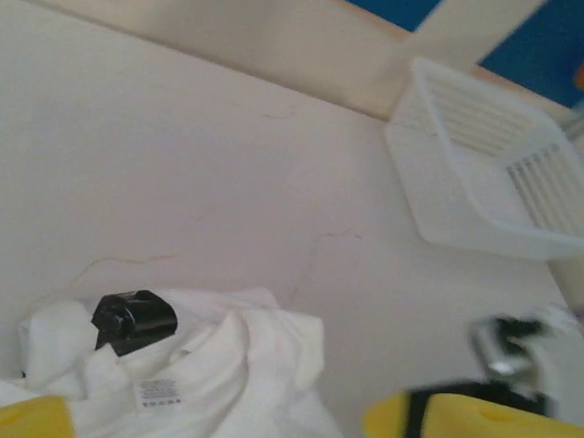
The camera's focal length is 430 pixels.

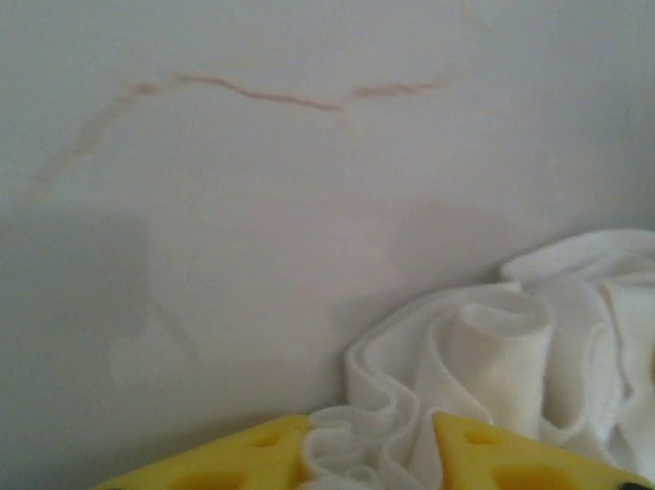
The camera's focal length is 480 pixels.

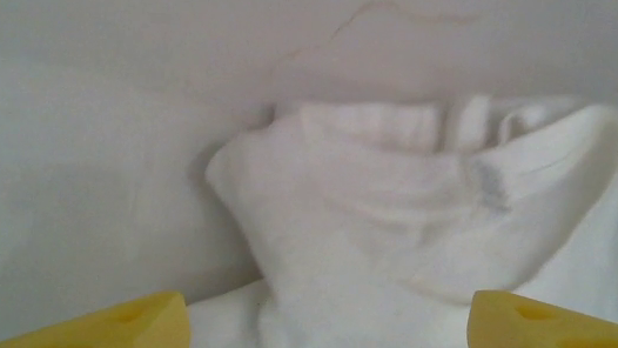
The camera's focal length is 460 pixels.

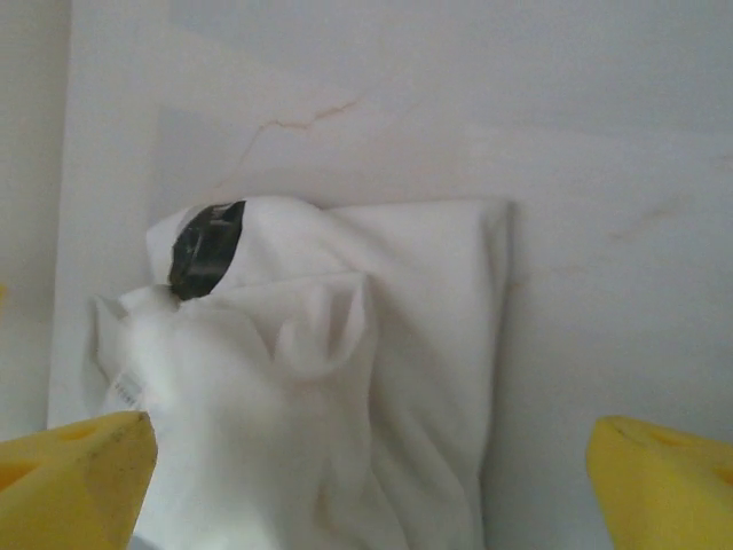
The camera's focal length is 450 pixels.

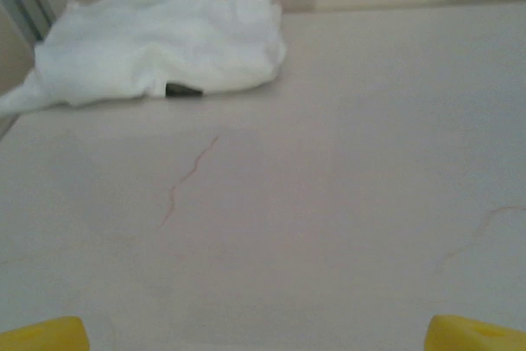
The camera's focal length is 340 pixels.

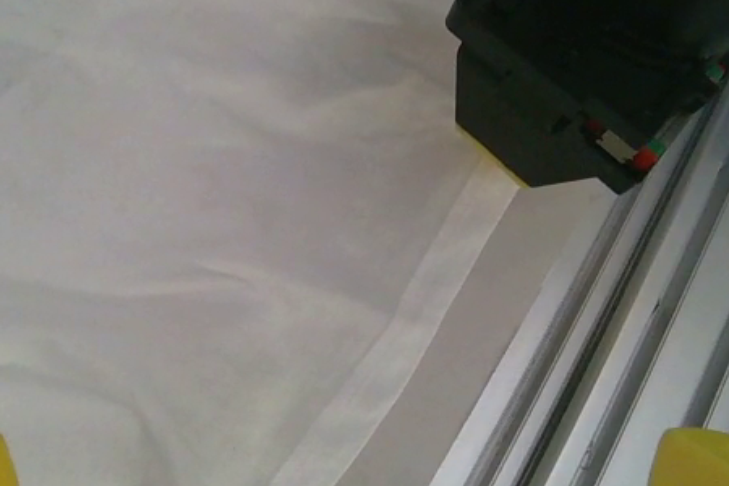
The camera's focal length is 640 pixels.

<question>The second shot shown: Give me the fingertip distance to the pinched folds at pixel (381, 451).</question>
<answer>1.0 centimetres.</answer>
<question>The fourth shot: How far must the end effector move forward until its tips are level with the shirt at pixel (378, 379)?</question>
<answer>5.3 centimetres.</answer>
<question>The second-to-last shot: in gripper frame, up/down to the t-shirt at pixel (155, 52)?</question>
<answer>Up 6.6 centimetres.</answer>
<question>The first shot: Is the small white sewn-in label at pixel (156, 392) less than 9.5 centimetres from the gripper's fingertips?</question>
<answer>No.</answer>
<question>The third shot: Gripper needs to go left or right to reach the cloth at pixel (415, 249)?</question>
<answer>Right.</answer>
